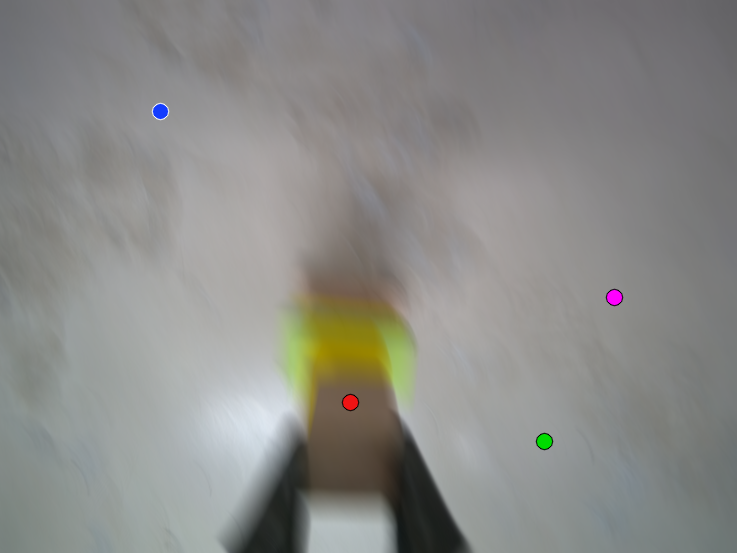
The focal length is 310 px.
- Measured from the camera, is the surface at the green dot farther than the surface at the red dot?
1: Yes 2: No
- 1
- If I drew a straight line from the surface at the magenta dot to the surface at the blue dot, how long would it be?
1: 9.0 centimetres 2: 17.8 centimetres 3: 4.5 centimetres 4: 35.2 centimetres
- 4
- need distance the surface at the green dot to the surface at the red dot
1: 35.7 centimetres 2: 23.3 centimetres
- 2
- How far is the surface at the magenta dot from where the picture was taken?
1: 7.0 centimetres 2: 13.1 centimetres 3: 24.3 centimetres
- 3
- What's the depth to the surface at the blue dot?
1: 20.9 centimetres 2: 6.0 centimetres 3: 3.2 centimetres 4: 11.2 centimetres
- 1
